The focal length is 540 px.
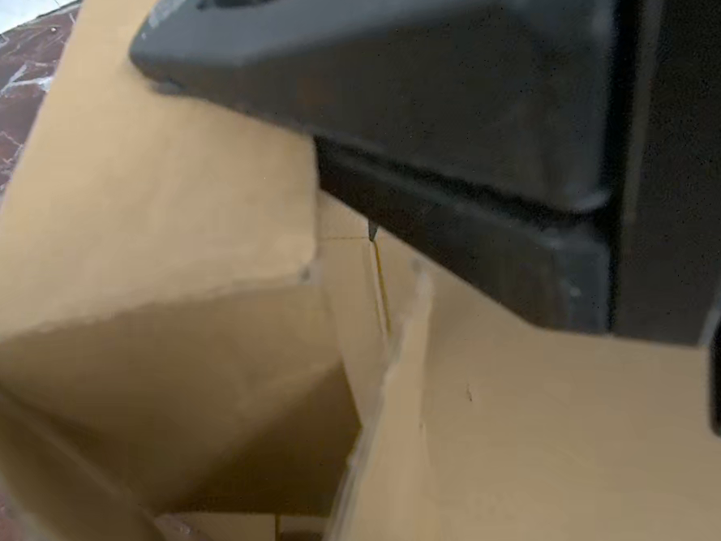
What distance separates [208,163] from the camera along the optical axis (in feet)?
0.230

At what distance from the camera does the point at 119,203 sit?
6.8 centimetres

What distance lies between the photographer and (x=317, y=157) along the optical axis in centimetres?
7.4

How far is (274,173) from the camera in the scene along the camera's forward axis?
6.7 cm

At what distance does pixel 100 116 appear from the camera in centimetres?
8.1

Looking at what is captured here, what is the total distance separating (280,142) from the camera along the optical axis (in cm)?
7.1

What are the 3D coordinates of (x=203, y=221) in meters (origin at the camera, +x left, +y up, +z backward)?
(0.019, 0.005, -0.063)

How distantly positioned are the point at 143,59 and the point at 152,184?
2.8 centimetres

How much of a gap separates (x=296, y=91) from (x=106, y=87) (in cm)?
4.2

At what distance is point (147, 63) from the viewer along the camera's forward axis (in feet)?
0.277

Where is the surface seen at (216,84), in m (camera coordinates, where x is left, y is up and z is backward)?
(0.021, 0.024, -0.075)

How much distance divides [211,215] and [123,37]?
0.053 metres

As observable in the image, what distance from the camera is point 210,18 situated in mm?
78
